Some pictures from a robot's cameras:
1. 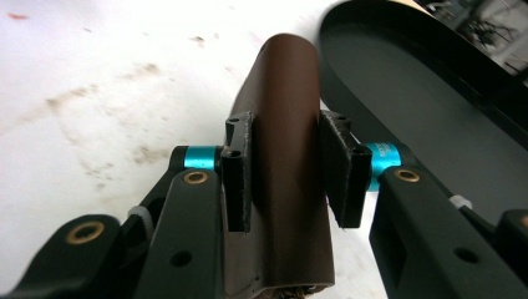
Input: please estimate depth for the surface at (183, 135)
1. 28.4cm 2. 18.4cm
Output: 2
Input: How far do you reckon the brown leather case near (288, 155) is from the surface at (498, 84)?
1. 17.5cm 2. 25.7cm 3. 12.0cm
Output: 2
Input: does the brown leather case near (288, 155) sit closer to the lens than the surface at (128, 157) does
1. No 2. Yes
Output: 2
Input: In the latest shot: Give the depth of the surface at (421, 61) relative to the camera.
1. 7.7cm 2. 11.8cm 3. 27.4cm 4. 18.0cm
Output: 3
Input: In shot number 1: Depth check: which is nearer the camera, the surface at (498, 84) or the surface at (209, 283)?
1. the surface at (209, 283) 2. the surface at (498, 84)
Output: 1
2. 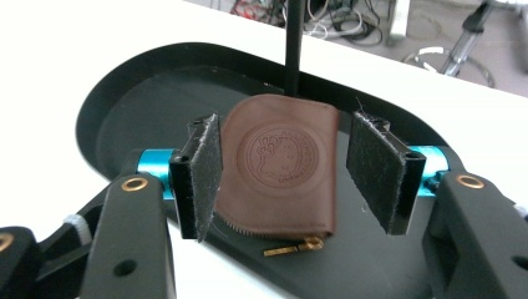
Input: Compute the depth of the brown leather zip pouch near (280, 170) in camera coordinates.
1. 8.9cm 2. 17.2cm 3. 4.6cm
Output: 2
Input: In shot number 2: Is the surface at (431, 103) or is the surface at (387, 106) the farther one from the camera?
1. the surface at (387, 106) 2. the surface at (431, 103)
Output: 2
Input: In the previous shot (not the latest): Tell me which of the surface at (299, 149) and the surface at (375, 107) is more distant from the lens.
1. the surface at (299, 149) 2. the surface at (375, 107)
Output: 2
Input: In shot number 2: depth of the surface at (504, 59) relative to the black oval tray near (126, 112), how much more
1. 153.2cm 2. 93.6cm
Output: 2
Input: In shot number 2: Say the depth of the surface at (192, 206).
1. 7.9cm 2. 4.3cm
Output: 1
